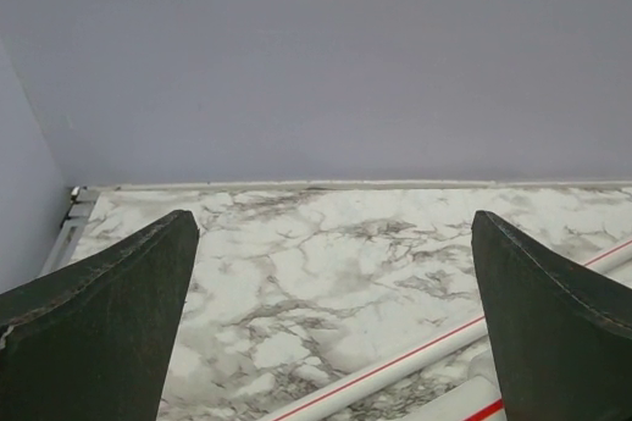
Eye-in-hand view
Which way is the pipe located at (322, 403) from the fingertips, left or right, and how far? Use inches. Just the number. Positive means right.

-1.0

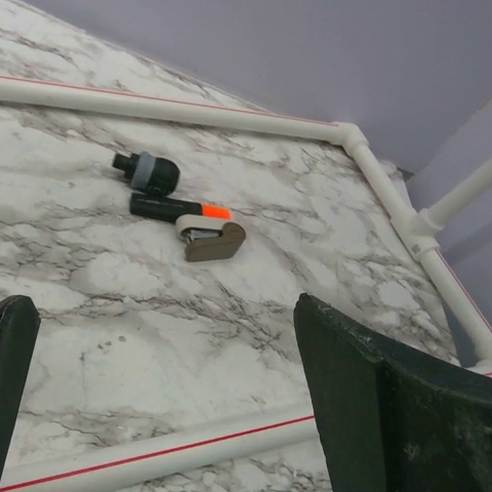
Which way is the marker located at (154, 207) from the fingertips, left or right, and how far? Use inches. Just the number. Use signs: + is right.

-0.8

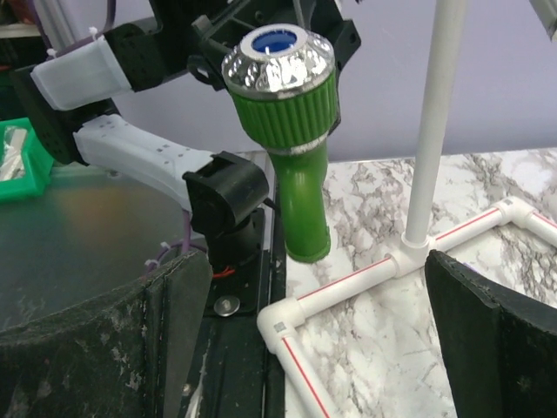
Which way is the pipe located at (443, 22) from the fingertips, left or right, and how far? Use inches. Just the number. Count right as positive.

3.9

